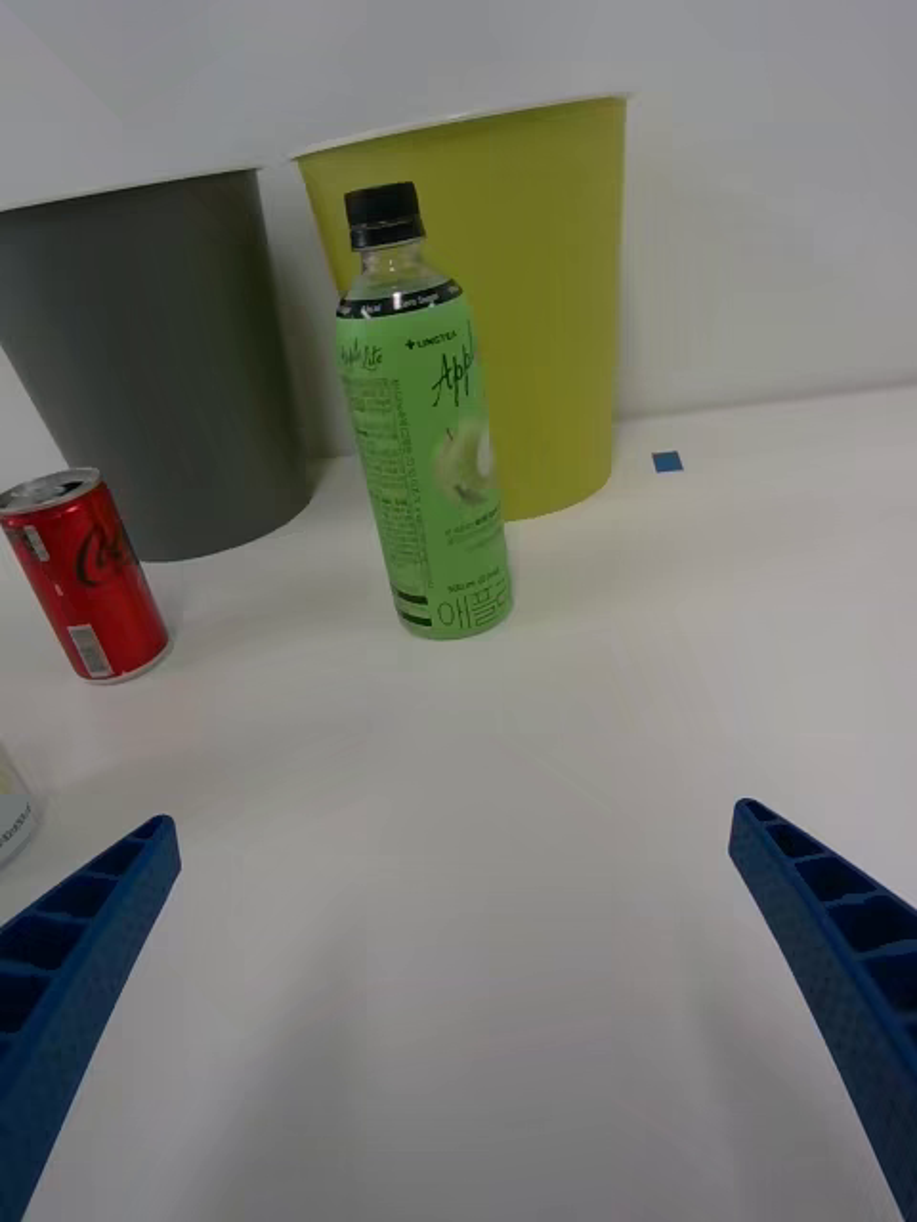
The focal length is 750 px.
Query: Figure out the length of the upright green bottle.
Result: 20.4cm.
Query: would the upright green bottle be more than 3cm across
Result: yep
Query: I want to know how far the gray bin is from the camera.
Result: Close to 46.0cm.
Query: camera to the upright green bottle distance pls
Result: It's 32.6cm away.
